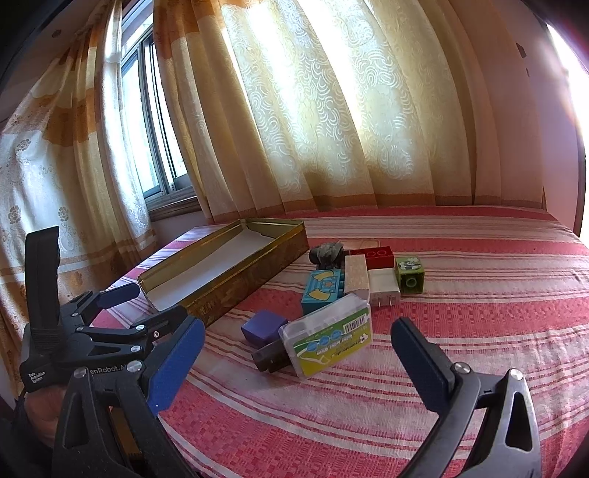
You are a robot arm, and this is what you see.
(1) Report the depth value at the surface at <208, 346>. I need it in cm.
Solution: around 24.0 centimetres
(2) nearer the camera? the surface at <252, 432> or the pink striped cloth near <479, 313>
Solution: the surface at <252, 432>
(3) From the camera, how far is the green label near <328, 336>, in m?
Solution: around 0.173 metres
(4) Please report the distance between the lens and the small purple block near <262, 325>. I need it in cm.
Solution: around 23.1 centimetres
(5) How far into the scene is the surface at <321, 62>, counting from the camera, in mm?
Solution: around 371 millimetres
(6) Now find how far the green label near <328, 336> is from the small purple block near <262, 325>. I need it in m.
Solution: around 0.085 metres
